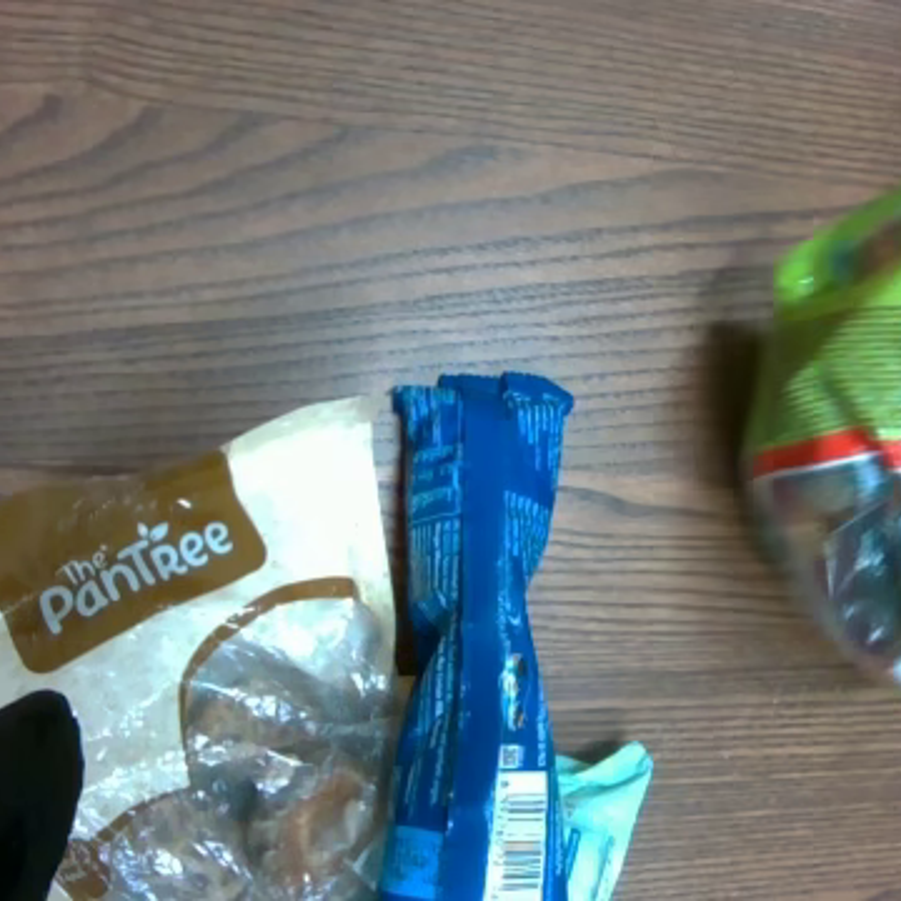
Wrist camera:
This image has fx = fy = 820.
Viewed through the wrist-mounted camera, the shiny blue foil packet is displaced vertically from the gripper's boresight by 118 millimetres down.
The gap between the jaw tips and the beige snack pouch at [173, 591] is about 161 millimetres.
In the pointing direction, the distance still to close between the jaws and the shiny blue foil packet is 83 millimetres.
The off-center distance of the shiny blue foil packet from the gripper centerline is 4 millimetres to the left.
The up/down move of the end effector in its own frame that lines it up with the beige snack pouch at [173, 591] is 63 millimetres down.
